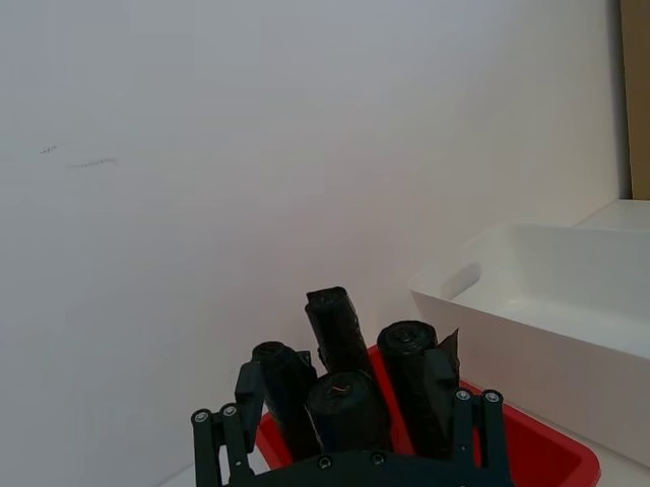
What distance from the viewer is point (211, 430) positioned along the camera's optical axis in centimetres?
15.4

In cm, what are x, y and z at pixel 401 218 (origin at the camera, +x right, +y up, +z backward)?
(10.5, 2.7, -55.9)

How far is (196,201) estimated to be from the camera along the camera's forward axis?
42.7 centimetres

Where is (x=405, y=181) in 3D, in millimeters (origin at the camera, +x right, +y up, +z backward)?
(110, 79, -555)

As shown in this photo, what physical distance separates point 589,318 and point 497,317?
21.8 centimetres

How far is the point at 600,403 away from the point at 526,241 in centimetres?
24.7

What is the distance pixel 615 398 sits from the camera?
30.6 centimetres

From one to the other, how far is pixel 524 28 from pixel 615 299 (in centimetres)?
43.4

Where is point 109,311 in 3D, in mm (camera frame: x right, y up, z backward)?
(-218, -75, -399)

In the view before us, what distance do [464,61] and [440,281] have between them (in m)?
0.324

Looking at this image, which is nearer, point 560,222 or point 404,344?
point 404,344

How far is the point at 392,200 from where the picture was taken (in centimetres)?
54.8

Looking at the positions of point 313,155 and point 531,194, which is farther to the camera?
point 531,194

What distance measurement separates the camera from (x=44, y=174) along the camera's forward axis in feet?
1.183

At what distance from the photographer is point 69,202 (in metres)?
0.372

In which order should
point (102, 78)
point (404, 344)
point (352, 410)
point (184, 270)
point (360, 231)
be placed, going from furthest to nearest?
point (360, 231), point (184, 270), point (102, 78), point (404, 344), point (352, 410)

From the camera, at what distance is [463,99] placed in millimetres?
585

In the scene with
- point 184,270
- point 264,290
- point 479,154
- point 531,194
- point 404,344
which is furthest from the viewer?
point 531,194

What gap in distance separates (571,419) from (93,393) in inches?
17.94

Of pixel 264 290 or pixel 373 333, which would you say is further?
pixel 373 333

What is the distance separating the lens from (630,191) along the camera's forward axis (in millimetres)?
822

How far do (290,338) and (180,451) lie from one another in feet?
0.578

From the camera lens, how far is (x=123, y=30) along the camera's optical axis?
14.82 inches
